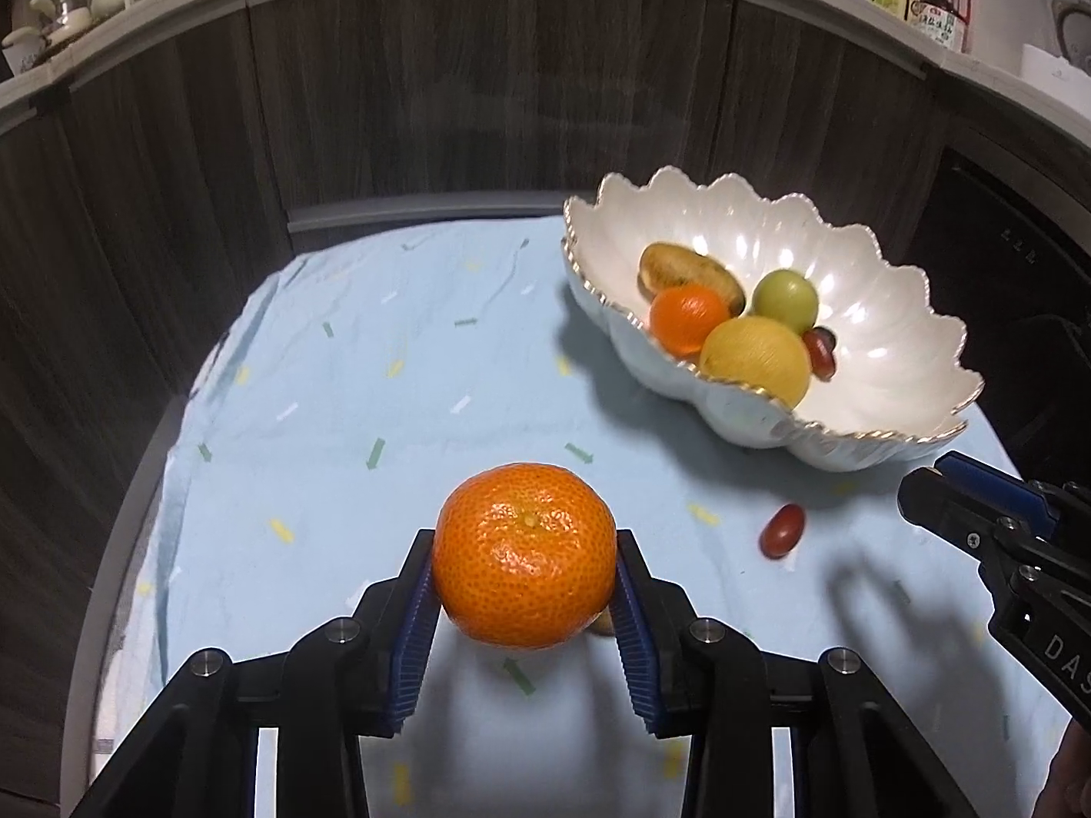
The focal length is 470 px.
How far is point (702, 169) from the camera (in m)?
0.539
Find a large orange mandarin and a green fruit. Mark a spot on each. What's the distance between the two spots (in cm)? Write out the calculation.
Large orange mandarin: at (522, 560), depth ~ 9.1 cm
Green fruit: at (783, 296), depth ~ 26.0 cm
Difference in the image plane ~ 19.6 cm
Depth difference = 26.0 - 9.1 = 16.9 cm
Straight-line distance = sqrt(difference in the image plane**2 + depth difference**2) = sqrt(19.6**2 + 16.9**2) = 25.9 cm
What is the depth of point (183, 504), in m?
0.187
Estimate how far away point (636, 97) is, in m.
0.468
